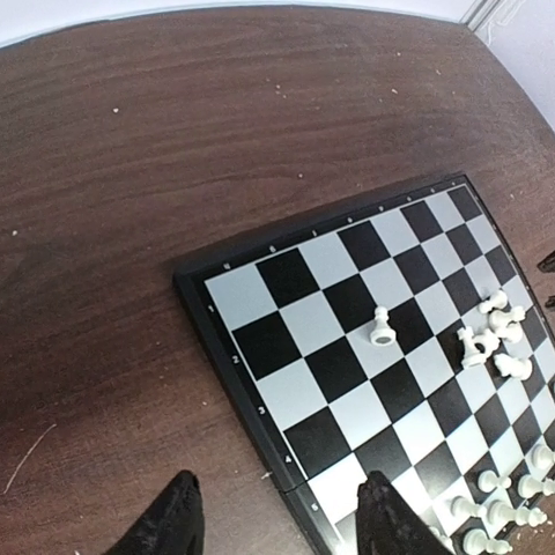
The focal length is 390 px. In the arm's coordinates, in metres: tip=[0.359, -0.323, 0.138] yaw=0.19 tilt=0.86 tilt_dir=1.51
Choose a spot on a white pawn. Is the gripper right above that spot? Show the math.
White pawn: at (383, 335)
Going straight down, the gripper lands at: (218, 463)
Gap right in the image ~ 0.091 m
Gap up in the image ~ 0.075 m
Image right, in the arm's axes = (cos(yaw), sin(yaw)) = (cos(0.19), sin(0.19)) = (0.982, 0.189)
Image up, in the arm's axes = (-sin(yaw), cos(yaw)) = (-0.189, 0.982)
Move = gap right * image right + gap up * image up = 0.091 * (0.982, 0.189) + 0.075 * (-0.189, 0.982) = (0.075, 0.091) m
Target = tip + move = (0.359, -0.323) + (0.075, 0.091) = (0.434, -0.232) m
Distance to move = sqrt(0.075**2 + 0.091**2) = 0.118 m
Lined up (within 0.02 m)? 0.118 >= 0.02, so no
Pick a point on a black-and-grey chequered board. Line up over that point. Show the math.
Black-and-grey chequered board: at (337, 407)
Going straight down, the gripper lands at: (218, 463)
Gap right in the image ~ 0.066 m
Gap up in the image ~ 0.034 m
Image right, in the arm's axes = (cos(yaw), sin(yaw)) = (cos(0.19), sin(0.19)) = (0.982, 0.189)
Image up, in the arm's axes = (-sin(yaw), cos(yaw)) = (-0.189, 0.982)
Move = gap right * image right + gap up * image up = 0.066 * (0.982, 0.189) + 0.034 * (-0.189, 0.982) = (0.058, 0.046) m
Target = tip + move = (0.359, -0.323) + (0.058, 0.046) = (0.417, -0.277) m
Distance to move = sqrt(0.058**2 + 0.046**2) = 0.074 m
Already lined up (within 0.02 m)? 0.074 >= 0.02, so no
